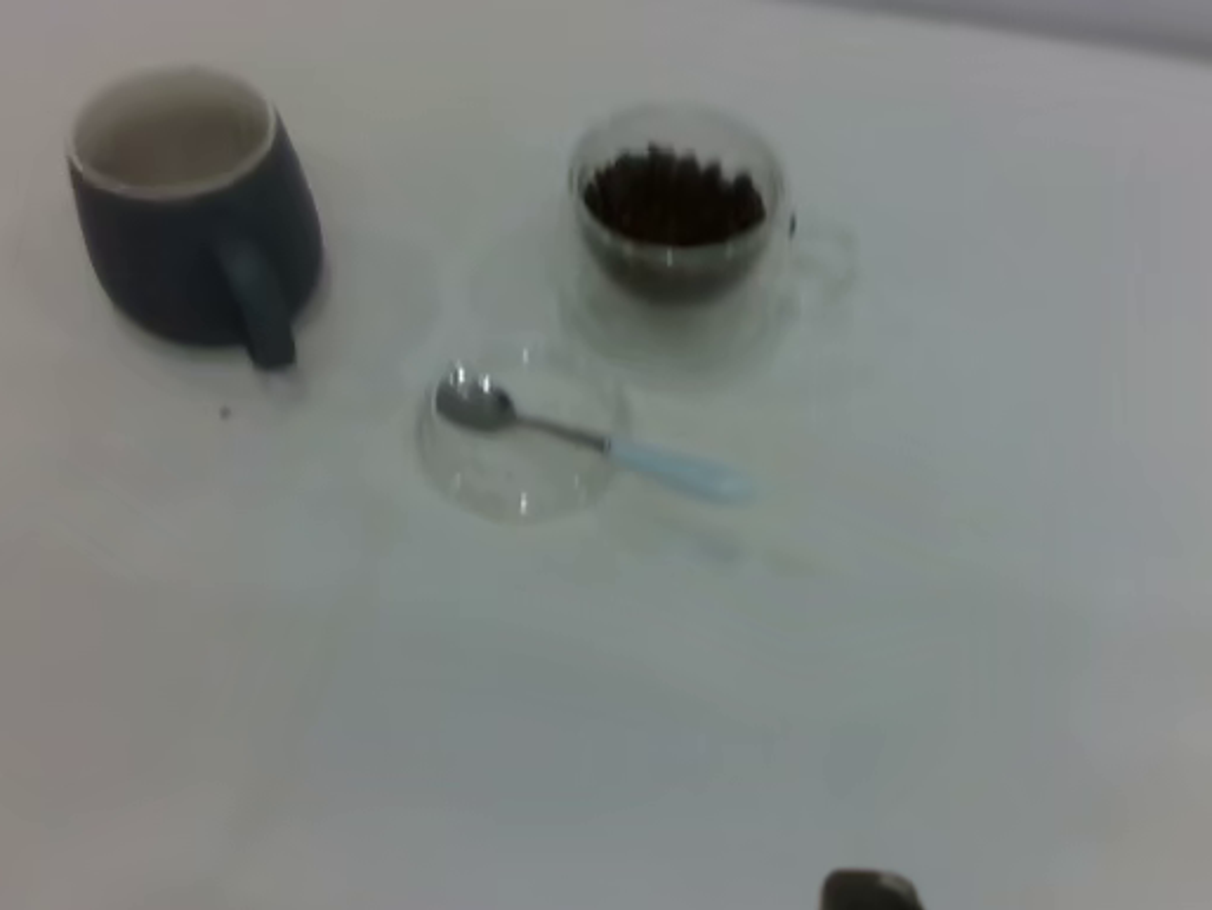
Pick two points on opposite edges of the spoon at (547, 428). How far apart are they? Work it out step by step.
Physical size ≈ 13.4 cm
Edges: (436, 386), (736, 501)
Apparent size = √((736 - 436)² + (501 - 386)²) = 321 px
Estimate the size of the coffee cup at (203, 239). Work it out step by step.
Physical size ≈ 10.7 cm
Edges: (161, 70), (229, 342)
Apparent size = √((229 - 161)² + (342 - 70)²) = 280 px
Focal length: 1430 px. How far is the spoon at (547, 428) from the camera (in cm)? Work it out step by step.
Distance from the camera = focal length · physical size / apparent size = 1430 · 13.4 / 321 = 59.7 cm
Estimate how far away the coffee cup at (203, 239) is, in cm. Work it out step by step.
Distance from the camera = focal length · physical size / apparent size = 1430 · 10.7 / 280 = 54.6 cm
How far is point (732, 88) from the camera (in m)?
0.701
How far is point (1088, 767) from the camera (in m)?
0.511
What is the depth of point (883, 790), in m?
0.505
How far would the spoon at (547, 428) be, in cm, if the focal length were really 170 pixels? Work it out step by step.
Distance from the camera = focal length · physical size / apparent size = 170 · 13.4 / 321 = 7.1 cm
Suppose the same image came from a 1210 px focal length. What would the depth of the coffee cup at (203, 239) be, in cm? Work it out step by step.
Distance from the camera = focal length · physical size / apparent size = 1210 · 10.7 / 280 = 46.2 cm
